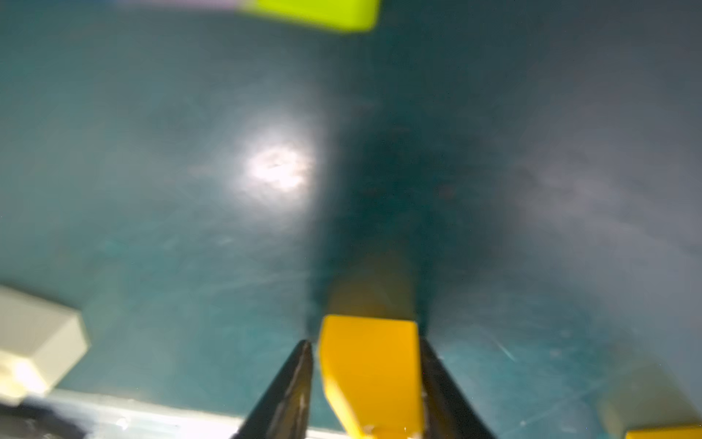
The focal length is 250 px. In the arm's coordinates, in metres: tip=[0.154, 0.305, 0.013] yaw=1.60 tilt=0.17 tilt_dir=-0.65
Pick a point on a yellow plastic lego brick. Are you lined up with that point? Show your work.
Yellow plastic lego brick: at (369, 349)
Spot straight below the gripper: (359, 342)
Offset right in the image: about 0.005 m
Offset up in the image: about 0.018 m, after correcting for the viewing angle (in raw pixels, the point is below the landing spot)
Image right, in the arm's axes = (cos(yaw), sin(yaw)) = (cos(1.60), sin(1.60)) = (-0.029, 1.000)
Image up, in the arm's axes = (-sin(yaw), cos(yaw)) = (-1.000, -0.029)
Move = offset right * image right + offset up * image up = 0.005 * (-0.029, 1.000) + 0.018 * (-1.000, -0.029) = (-0.018, 0.004) m
New position = tip + move = (0.154, 0.305) + (-0.018, 0.004) = (0.136, 0.309) m
Length of the move = sqrt((-0.018)^2 + 0.004^2) = 0.018 m
Lined up (within 0.02 m)? 0.018 < 0.02, so yes
